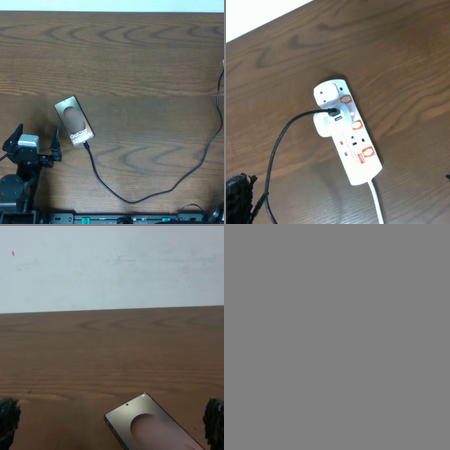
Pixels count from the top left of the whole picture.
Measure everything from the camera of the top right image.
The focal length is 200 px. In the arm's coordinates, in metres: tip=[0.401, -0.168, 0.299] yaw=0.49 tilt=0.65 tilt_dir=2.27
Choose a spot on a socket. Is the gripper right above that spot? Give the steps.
Socket: at (347, 134)
Going straight down, the gripper lands at: (370, 161)
Offset right in the picture ≈ -0.043 m
Offset up in the picture ≈ 0.049 m
Picture right, in the arm's axes = (cos(yaw), sin(yaw)) = (cos(0.49), sin(0.49)) = (0.882, 0.471)
Picture up, in the arm's axes = (-sin(yaw), cos(yaw)) = (-0.471, 0.882)
Move = offset right × picture right + offset up × picture up = -0.043 × (0.882, 0.471) + 0.049 × (-0.471, 0.882) = (-0.061, 0.023) m
New position = tip + move = (0.401, -0.168) + (-0.061, 0.023) = (0.340, -0.145) m
Length of the move = √((-0.061)² + 0.023²) = 0.065 m
Lined up (within 0.02 m)? 0.065 ≥ 0.02, so no
